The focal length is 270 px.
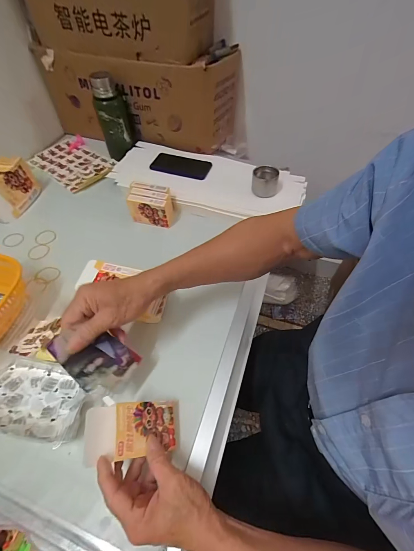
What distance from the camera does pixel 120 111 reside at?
0.838m

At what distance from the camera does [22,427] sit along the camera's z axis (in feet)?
1.275

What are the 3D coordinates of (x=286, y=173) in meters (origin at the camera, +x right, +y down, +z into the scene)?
(0.223, -0.278, 0.766)

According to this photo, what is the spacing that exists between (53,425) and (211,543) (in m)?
0.266

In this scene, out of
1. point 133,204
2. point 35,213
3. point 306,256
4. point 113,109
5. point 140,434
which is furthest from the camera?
point 113,109

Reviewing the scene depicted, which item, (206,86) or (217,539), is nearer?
(217,539)

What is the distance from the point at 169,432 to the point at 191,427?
1.48 inches

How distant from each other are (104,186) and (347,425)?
77.2cm

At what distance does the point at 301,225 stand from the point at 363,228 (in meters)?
0.094

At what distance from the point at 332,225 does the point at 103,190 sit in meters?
0.653

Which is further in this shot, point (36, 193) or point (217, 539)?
point (36, 193)

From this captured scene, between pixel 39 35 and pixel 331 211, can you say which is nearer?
pixel 331 211

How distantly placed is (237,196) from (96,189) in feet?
1.255

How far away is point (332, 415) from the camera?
0.303 metres

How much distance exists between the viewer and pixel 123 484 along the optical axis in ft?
1.071

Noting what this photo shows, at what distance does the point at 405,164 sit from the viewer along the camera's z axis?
9.22 inches

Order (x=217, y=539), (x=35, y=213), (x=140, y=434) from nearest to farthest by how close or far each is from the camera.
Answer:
1. (x=217, y=539)
2. (x=140, y=434)
3. (x=35, y=213)

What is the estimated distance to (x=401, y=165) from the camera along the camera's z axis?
238mm

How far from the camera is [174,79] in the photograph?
30.72 inches

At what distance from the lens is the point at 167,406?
1.304 feet

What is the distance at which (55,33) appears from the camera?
0.818 m

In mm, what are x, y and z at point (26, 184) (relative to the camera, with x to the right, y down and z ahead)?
(-464, -232, 756)

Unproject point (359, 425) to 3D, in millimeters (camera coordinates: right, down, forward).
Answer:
(163, 160, 273)
